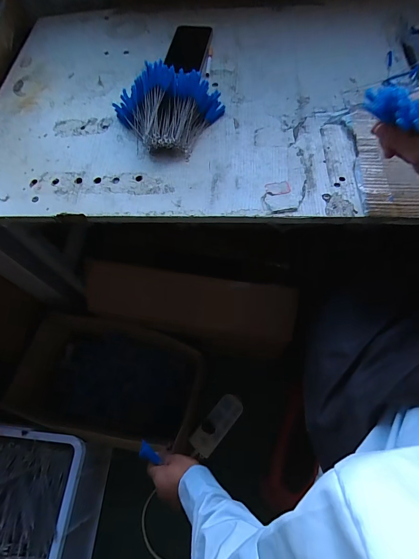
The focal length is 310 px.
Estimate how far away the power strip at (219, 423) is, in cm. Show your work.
Opposite edges: (237, 397), (192, 456)
Physical span ~ 21.6 cm
Span in the image = sqrt((237 - 192)**2 + (456 - 397)**2) = 74 px
Distance from the camera = focal length * physical span / span in the image = 310 * 21.6 / 74 = 90.5 cm
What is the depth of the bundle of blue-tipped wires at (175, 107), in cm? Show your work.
Opposite edges: (200, 73), (141, 143)
Physical span ~ 14.8 cm
Span in the image = sqrt((200 - 141)**2 + (143 - 73)**2) = 92 px
Distance from the camera = focal length * physical span / span in the image = 310 * 14.8 / 92 = 49.9 cm
